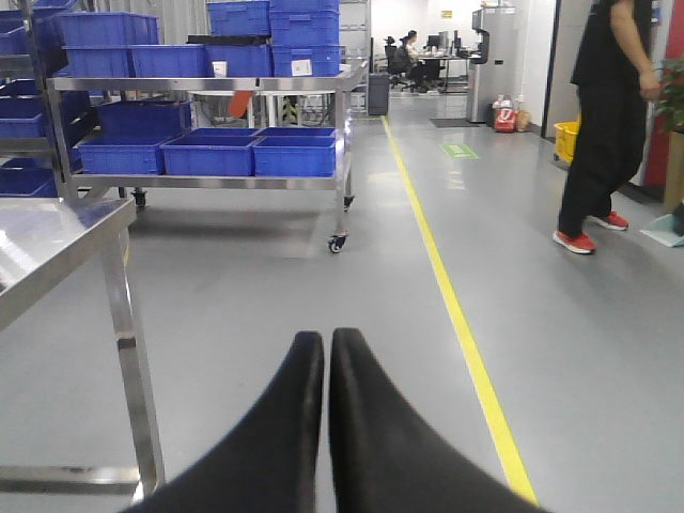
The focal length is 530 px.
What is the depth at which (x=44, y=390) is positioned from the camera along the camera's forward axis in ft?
5.35

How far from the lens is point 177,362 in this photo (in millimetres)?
1764

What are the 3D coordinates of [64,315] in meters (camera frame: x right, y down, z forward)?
(-1.055, 0.325, 2.080)

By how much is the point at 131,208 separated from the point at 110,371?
1.03 metres

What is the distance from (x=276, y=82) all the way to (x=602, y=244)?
187.1cm

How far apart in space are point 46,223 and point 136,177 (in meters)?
1.95

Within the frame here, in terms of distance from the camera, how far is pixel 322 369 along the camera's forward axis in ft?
0.32

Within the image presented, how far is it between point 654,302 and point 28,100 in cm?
306.1

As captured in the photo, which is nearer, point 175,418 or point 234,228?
point 175,418

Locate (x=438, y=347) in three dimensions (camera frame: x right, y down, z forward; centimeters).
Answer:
(37.0, 40.1, 184.7)

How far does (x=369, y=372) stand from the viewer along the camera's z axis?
9.5 cm

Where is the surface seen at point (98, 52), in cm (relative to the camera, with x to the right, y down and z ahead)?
(-112.9, -87.0, 255.0)

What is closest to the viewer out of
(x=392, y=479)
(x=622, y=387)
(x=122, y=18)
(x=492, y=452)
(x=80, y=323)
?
(x=392, y=479)

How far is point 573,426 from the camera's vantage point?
1474 mm

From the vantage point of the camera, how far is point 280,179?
2558 millimetres

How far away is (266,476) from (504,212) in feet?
11.16

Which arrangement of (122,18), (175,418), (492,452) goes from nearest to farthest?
(492,452), (175,418), (122,18)

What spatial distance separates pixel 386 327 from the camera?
1.98 meters

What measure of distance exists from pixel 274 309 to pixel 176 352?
43.0 centimetres

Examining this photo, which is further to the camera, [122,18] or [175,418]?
[122,18]

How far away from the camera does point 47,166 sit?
2.80 m

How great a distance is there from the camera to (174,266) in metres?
2.50

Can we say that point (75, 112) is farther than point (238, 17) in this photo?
Yes
